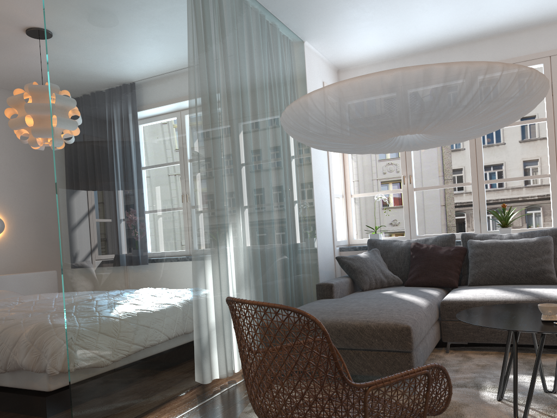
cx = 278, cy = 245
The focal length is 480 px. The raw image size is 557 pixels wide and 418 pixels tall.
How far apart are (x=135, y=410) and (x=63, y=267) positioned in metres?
0.80

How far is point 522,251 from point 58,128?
3527mm

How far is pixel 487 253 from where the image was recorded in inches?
159

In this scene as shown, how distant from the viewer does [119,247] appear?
2.30 m

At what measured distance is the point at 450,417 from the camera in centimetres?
232

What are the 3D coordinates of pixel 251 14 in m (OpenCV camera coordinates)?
(-0.21, -1.74, 3.63)

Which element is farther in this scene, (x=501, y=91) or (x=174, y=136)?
(x=174, y=136)

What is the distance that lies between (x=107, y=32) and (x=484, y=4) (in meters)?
3.24

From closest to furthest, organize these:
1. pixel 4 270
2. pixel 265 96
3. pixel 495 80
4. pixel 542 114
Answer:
pixel 495 80 → pixel 265 96 → pixel 4 270 → pixel 542 114

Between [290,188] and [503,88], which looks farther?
[290,188]

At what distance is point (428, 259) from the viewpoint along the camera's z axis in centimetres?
424

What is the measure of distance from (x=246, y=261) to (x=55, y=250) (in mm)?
3482

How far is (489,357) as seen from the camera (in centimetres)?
337

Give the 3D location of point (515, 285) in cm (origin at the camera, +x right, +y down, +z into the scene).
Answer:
(189, 32, 384)

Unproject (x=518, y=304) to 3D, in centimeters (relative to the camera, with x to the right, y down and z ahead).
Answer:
(136, 34, 272)

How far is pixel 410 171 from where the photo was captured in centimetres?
509

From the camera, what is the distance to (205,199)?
9.70ft

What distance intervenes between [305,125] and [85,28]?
1150 mm

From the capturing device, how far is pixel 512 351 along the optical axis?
2521 mm

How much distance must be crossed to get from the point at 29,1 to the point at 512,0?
12.5 feet

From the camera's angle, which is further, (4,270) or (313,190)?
(4,270)

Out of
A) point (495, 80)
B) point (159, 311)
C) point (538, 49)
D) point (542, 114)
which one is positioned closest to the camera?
point (495, 80)

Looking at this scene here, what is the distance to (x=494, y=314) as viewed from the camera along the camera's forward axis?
8.09 ft
